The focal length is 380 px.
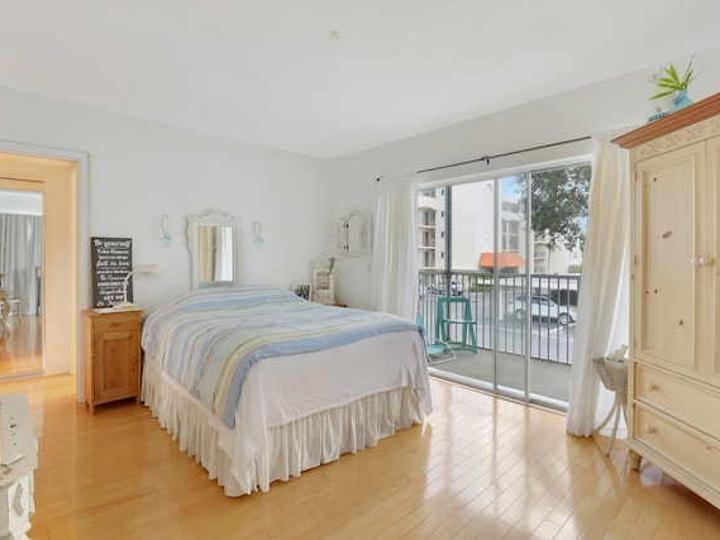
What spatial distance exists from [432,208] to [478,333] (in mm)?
1439

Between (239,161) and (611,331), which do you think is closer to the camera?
(611,331)

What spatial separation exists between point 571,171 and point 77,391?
4.63 meters

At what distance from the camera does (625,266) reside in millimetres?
2629

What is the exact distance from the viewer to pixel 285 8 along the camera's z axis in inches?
77.5

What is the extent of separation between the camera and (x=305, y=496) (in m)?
2.00

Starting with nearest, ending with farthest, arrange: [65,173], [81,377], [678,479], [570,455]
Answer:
1. [678,479]
2. [570,455]
3. [81,377]
4. [65,173]

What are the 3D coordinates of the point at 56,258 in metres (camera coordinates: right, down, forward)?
(-3.33, -0.13, 4.03)

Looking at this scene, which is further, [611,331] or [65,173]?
[65,173]

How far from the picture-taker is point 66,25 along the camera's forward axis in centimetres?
210

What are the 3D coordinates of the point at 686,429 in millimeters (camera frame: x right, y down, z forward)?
(1638, 801, 1930)

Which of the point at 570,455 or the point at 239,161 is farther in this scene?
the point at 239,161

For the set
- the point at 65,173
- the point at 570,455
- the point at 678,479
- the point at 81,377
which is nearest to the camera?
the point at 678,479

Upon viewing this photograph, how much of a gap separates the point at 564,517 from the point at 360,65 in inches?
114

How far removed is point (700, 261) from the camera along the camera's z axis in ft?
6.01

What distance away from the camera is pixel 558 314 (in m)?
3.36

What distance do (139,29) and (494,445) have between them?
3.42m

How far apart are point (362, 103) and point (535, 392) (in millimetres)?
2993

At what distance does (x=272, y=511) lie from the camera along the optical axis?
187 centimetres

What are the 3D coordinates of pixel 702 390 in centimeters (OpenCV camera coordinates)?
(165, 58, 185)

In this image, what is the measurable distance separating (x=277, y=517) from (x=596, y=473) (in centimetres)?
185

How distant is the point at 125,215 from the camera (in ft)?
11.2

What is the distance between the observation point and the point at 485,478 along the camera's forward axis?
7.20 feet
